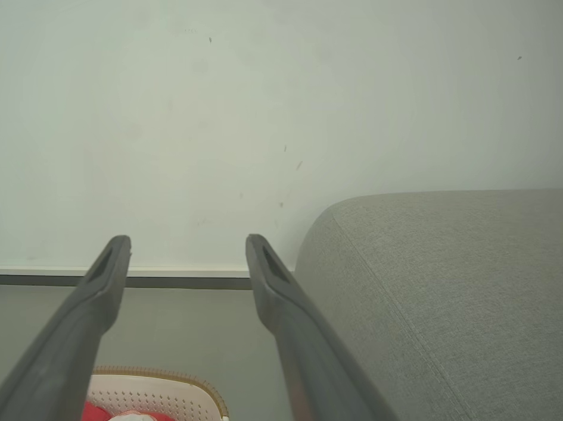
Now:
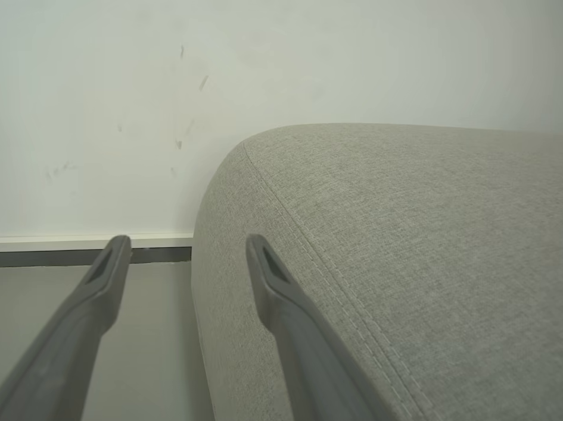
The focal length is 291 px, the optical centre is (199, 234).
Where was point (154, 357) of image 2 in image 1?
[268, 352]
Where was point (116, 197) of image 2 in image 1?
[237, 241]
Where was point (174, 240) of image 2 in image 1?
hidden
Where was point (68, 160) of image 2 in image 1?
[209, 218]
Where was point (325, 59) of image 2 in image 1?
[387, 144]
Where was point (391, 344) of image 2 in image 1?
[402, 307]
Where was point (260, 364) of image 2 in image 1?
[346, 327]
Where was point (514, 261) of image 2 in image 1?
[466, 275]
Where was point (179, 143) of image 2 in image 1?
[282, 204]
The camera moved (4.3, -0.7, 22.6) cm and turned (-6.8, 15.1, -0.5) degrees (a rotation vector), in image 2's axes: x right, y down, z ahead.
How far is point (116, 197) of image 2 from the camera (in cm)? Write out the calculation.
Same point in image 1: (237, 241)
Lens distortion: small
Without the rotation = (237, 241) rotated by (6.8, -15.1, 0.5) degrees = (160, 206)
Shift in x = 160 - 116 = 44 px
Pixels from centre = 160 - 199 = -39 px
Depth = (focal length · move right - pixels from centre · move ahead) / shift = (291 · 4.3 - (-39) · 22.6) / 44 = (1251.3 - (-881.4)) / 44 = 2132.7 / 44 = 48.5 cm
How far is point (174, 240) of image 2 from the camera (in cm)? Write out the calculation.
Same point in image 1: hidden, so can't triangulate
Depth by eye ≈ 53.5 cm
